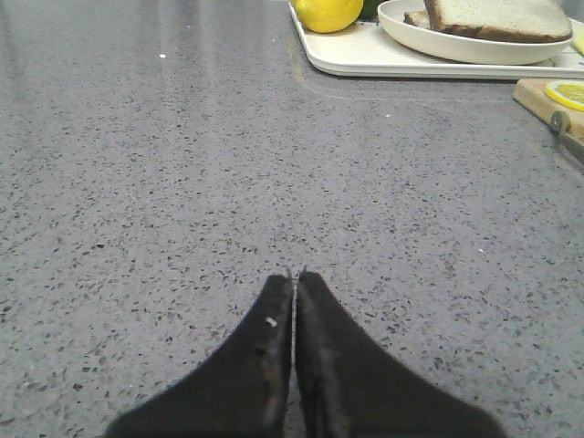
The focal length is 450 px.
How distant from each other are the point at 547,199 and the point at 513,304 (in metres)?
0.09

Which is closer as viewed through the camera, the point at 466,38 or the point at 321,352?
the point at 321,352

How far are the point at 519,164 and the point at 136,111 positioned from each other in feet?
0.83

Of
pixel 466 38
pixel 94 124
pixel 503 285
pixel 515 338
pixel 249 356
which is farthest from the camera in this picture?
pixel 466 38

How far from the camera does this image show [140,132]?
0.929 ft

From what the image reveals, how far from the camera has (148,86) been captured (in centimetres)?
34.8

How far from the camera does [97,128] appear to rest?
0.932ft

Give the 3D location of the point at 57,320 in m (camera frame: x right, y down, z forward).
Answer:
(-0.084, 0.044, 0.162)

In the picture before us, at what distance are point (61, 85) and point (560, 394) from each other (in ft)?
1.17

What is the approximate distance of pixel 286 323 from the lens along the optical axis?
9.8 cm

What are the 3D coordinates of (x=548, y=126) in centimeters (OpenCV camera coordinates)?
(18.7, -5.3, 32.9)

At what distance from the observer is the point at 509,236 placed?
0.715 ft

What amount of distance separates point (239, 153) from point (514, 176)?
6.43 inches

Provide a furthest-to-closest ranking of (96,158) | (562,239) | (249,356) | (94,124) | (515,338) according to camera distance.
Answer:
(94,124) → (96,158) → (562,239) → (515,338) → (249,356)

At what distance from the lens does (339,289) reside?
0.18 metres

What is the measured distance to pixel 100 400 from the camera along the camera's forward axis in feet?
0.45

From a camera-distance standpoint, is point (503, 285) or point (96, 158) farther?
point (96, 158)

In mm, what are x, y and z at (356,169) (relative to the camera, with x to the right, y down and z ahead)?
(37, -17, 263)

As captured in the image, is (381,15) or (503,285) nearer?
(503,285)

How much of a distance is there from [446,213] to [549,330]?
0.249ft

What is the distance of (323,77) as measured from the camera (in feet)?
1.28

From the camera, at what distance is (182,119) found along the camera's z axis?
0.990 feet

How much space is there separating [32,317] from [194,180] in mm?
104
